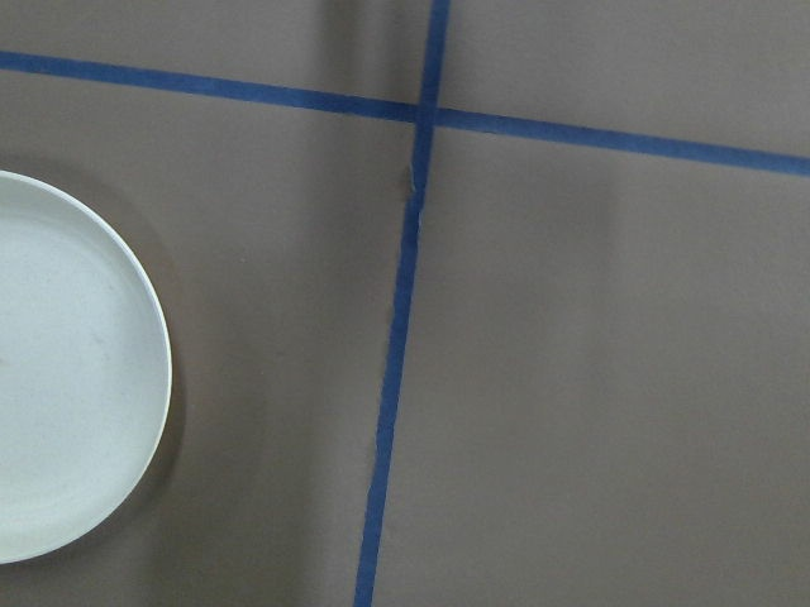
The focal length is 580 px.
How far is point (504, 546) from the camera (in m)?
0.33
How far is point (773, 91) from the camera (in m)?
0.32
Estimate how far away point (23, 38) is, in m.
0.32
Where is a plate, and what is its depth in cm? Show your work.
Position in the image: (85, 354)
Edges: (85, 206), (85, 533)
Size in pixels = 533 - 206 = 327 px
Actual size ~ 17.1 cm
Depth = focal length * actual size / size in pixels = 580 * 17.1 / 327 = 30.3 cm
